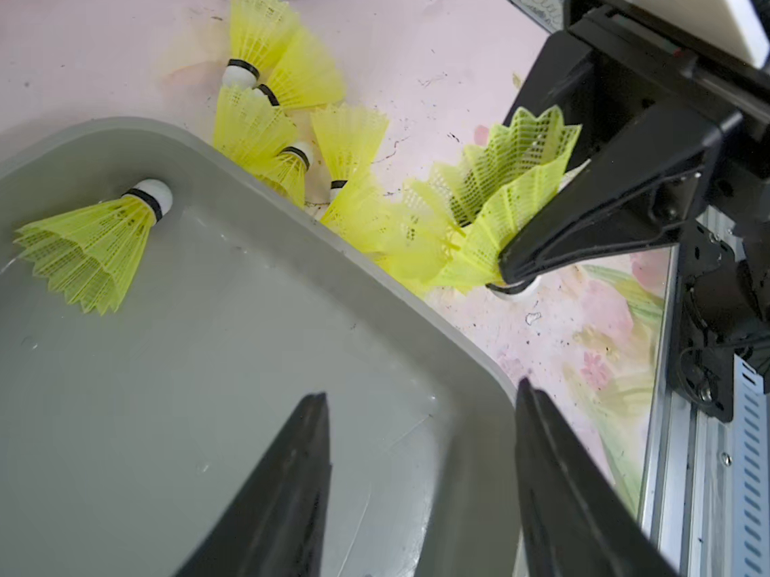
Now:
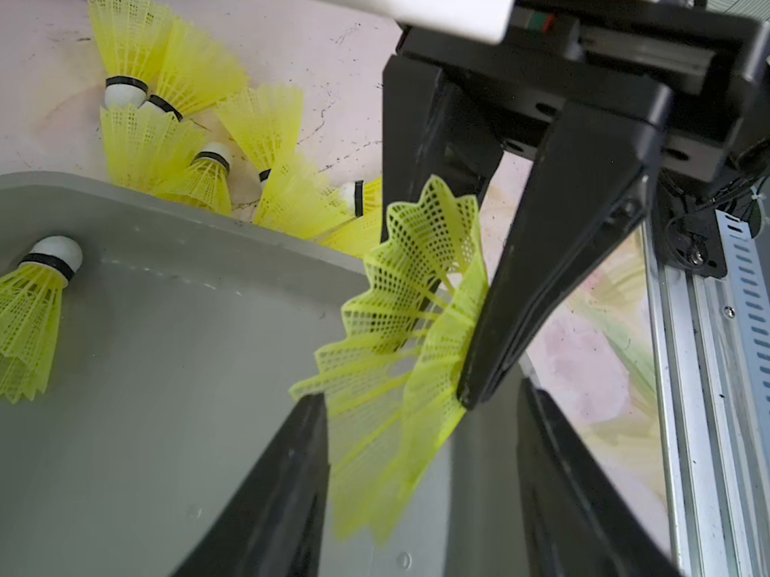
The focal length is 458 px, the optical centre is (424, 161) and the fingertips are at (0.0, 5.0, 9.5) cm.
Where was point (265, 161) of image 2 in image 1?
[341, 172]
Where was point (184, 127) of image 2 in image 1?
[282, 120]
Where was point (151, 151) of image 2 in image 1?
[252, 133]
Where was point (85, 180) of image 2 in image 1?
[197, 141]
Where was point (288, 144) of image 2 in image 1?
[363, 162]
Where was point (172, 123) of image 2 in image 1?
[274, 113]
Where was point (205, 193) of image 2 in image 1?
[287, 183]
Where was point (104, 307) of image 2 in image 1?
[175, 254]
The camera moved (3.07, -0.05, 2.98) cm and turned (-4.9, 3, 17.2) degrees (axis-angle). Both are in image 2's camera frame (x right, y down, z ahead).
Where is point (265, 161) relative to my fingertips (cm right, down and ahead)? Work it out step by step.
Same point in image 1: (341, 172)
Lens distortion: small
Corrected for the turn = (341, 172) rotated by (4.9, -3, -17.2) degrees = (318, 161)
Parallax in x = 318 - 265 = 53 px
Pixels from centre = 318 - 424 = -106 px
Depth = (focal length * move right - pixels from centre * move ahead) / parallax = (458 * 3.07 - (-106) * 2.98) / 53 = (1406.06 - (-315.88)) / 53 = 1721.94 / 53 = 32.5 cm
Right of the camera = (x - centre x) * depth / focal length = (265 - 424) * 32.5 / 458 = -11.3 cm
Down from the camera = (y - centre y) * depth / focal length = (161 - 161) * 32.5 / 458 = 0.0 cm
Offset = (right, down, depth) - fingertips = (-11.3, 0.0, 32.5) - (0.0, 5.0, 9.5) = (-11.3, -5.0, 23.0) cm
Between the fingers? no
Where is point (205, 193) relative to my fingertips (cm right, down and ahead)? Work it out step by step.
Same point in image 1: (287, 183)
Lens distortion: small
Corrected for the turn = (287, 183) rotated by (4.9, -3, -17.2) degrees = (268, 188)
Parallax in x = 268 - 205 = 63 px
Pixels from centre = 268 - 424 = -156 px
Depth = (focal length * move right - pixels from centre * move ahead) / parallax = (458 * 3.07 - (-156) * 2.98) / 63 = (1406.06 - (-464.88)) / 63 = 1870.94 / 63 = 29.7 cm
Right of the camera = (x - centre x) * depth / focal length = (205 - 424) * 29.7 / 458 = -14.2 cm
Down from the camera = (y - centre y) * depth / focal length = (193 - 161) * 29.7 / 458 = 2.1 cm
Offset = (right, down, depth) - fingertips = (-14.2, 2.1, 29.7) - (0.0, 5.0, 9.5) = (-14.2, -2.9, 20.2) cm
Between the fingers? no
